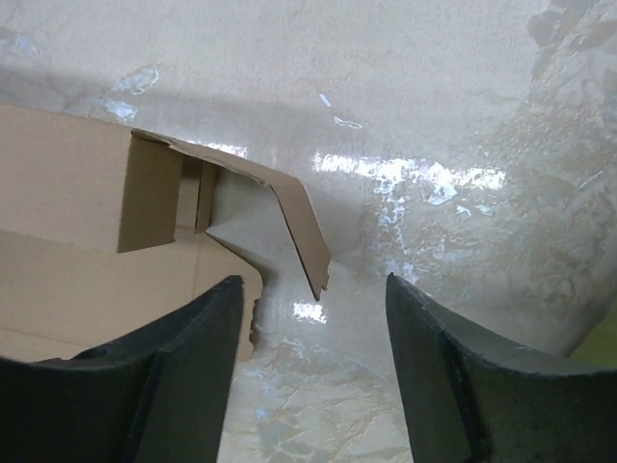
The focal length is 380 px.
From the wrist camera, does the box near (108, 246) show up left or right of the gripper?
I'm going with left.
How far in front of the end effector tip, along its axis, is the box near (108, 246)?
1 cm.
